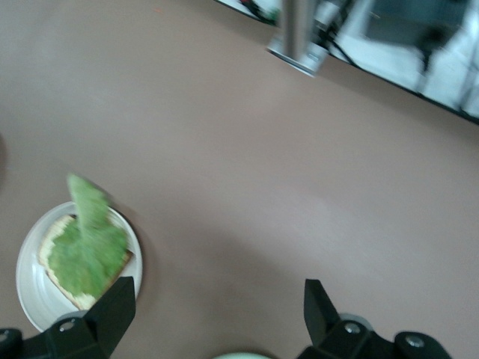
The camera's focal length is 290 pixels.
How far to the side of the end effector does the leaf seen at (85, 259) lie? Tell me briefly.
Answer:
It comes to 8.3 in left.
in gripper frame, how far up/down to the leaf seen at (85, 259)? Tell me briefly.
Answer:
You'd move 3.3 in down.
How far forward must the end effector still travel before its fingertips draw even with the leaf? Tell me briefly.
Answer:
Close to 9.7 in.
